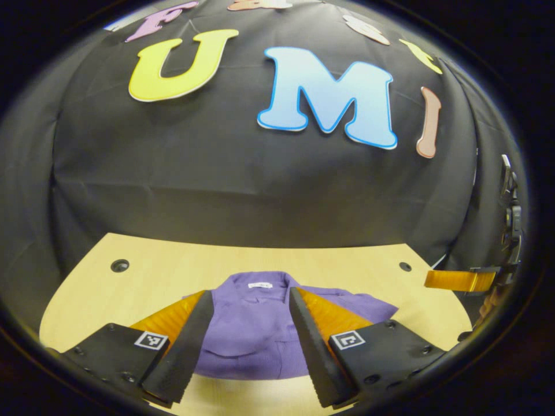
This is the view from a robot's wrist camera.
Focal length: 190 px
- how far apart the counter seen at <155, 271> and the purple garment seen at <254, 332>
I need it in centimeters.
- approximately 31.5 cm
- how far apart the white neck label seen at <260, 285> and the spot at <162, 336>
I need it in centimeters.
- approximately 37.2 cm
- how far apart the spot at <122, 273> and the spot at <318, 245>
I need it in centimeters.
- approximately 60.1 cm
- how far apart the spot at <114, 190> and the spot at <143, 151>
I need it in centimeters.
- approximately 21.2 cm
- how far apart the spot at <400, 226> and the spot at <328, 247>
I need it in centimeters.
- approximately 30.4 cm
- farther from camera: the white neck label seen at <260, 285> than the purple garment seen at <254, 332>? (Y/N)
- Y
